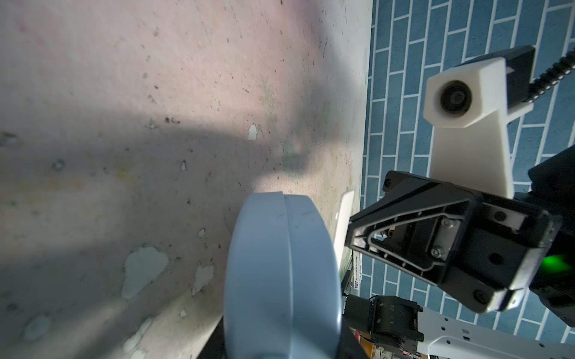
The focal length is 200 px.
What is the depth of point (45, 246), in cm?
6.1
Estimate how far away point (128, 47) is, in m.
0.074
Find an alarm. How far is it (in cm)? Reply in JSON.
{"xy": [280, 280], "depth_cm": 7.0}
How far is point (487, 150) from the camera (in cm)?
12.2
